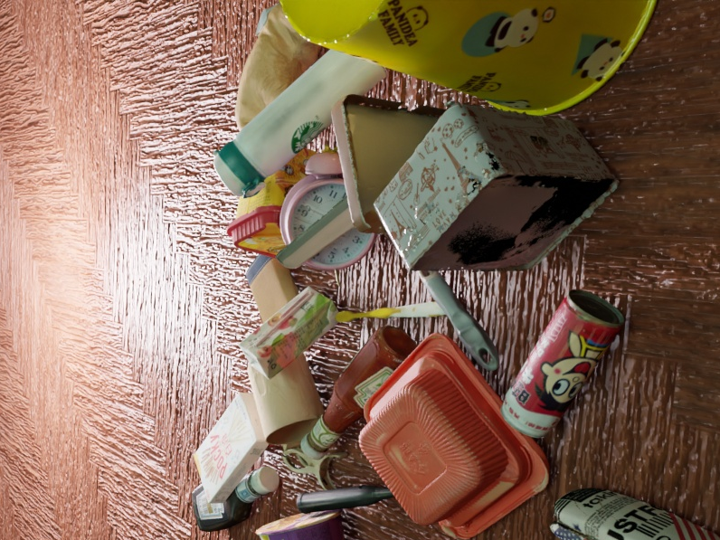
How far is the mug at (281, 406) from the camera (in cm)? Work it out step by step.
Opposite edges: (252, 366), (273, 445)
Actual size parallel to the image plane ≈ 10.7 cm
Size in pixels = √((273 − 252)² + (445 − 366)²) = 82 px
Focal length ≈ 830 px
Depth = focal length × actual size / size in pixels = 830 × 10.7 / 82 = 108.3 cm
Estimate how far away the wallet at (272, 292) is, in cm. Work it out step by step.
Opposite edges: (257, 256), (281, 308)
Actual size parallel to the image plane ≈ 7.9 cm
Size in pixels = √((281 − 257)² + (308 − 256)²) = 57 px
Depth = focal length × actual size / size in pixels = 830 × 7.9 / 57 = 115.0 cm
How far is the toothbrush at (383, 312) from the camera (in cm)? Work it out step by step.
Opposite edges: (335, 318), (441, 308)
Actual size parallel to the image plane ≈ 12.2 cm
Size in pixels = √((441 − 335)² + (318 − 308)²) = 106 px
Depth = focal length × actual size / size in pixels = 830 × 12.2 / 106 = 95.5 cm
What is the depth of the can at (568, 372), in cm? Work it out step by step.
Opposite edges: (604, 299), (520, 432)
Actual size parallel to the image plane ≈ 14.1 cm
Size in pixels = √((604 − 520)² + (432 − 299)²) = 157 px
Depth = focal length × actual size / size in pixels = 830 × 14.1 / 157 = 74.5 cm
